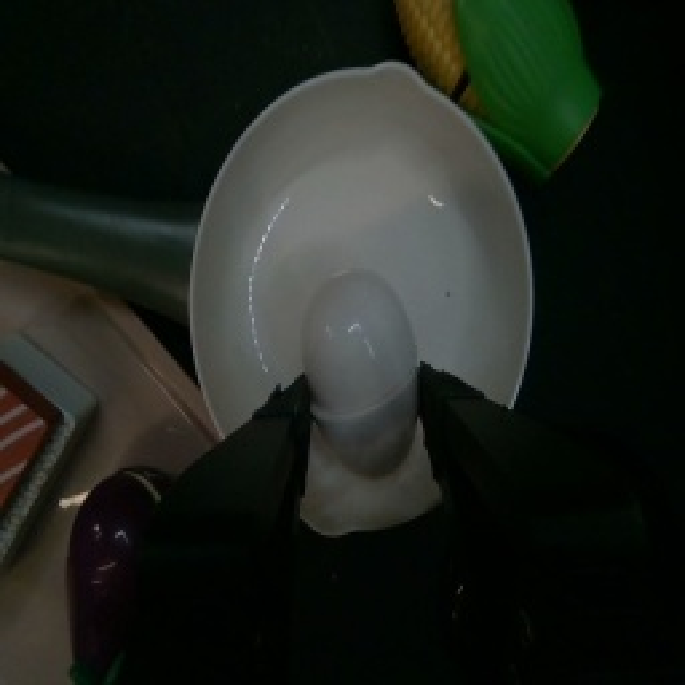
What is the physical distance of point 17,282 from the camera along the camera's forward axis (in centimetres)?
21.0

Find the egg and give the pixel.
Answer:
(357, 362)

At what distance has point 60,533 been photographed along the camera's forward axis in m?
0.223

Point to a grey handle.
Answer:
(81,239)

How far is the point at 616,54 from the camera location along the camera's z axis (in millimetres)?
196

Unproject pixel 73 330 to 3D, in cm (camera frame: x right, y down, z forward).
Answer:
(-13.8, -0.4, 21.2)

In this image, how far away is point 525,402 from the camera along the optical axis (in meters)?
0.203

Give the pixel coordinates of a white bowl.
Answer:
[282,255]

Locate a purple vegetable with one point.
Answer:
(111, 571)

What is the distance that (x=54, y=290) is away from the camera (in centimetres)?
21.1

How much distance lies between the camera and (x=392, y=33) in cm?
20.7

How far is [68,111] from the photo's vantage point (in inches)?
7.96

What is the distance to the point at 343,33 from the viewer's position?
20.6 centimetres
